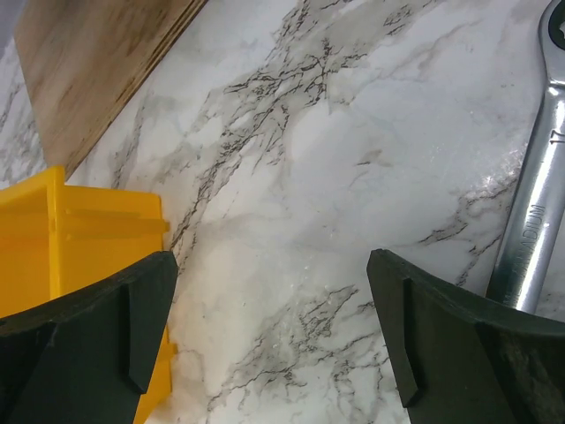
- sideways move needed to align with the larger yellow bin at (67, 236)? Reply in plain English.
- That's 11.7 centimetres to the left.
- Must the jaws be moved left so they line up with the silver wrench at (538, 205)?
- no
